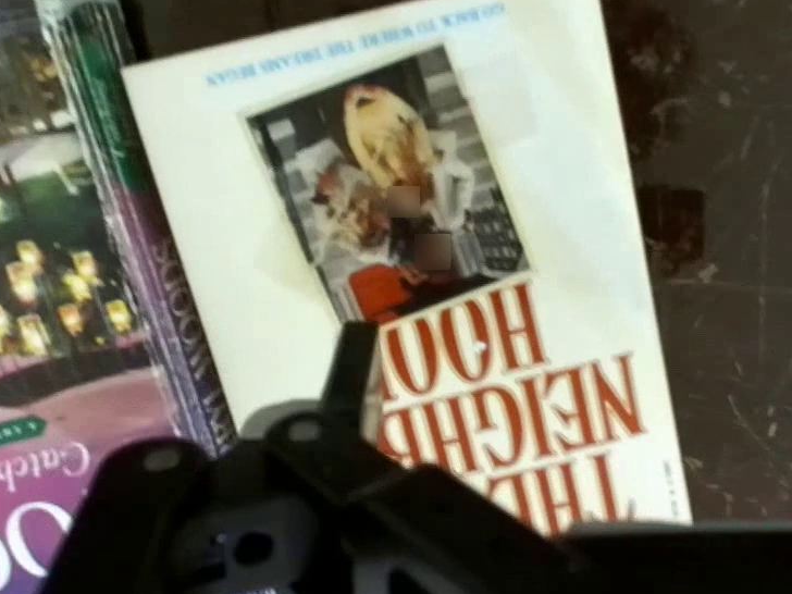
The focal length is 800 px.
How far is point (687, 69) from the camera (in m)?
0.20
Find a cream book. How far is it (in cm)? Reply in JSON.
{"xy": [384, 146], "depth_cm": 19.9}
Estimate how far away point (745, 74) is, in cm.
20.2
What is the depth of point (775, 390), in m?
0.22
